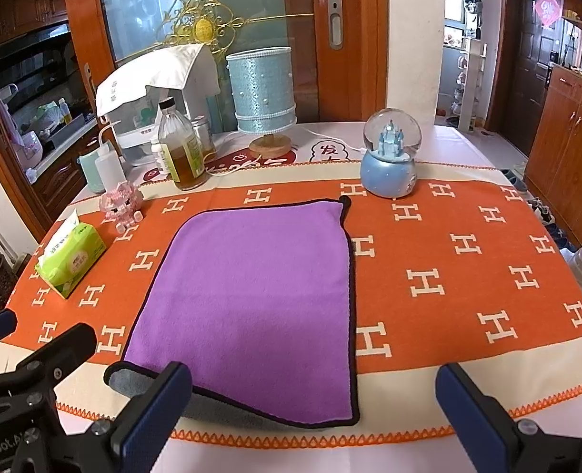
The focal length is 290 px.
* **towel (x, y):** [255, 304]
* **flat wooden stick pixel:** No flat wooden stick in this image
